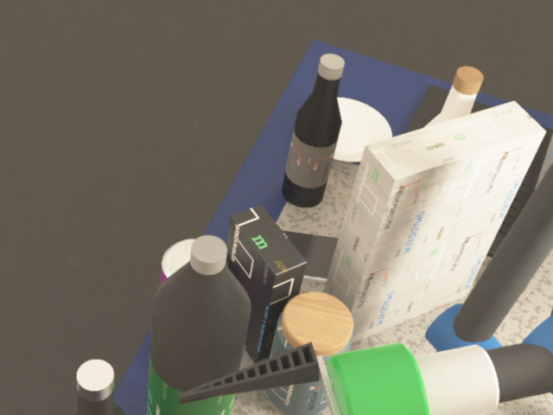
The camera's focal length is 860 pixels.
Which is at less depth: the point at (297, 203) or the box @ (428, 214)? The box @ (428, 214) is closest.
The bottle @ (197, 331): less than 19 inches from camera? nope
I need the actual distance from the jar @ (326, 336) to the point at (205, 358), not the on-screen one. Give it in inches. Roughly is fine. That's roughly 7 inches.
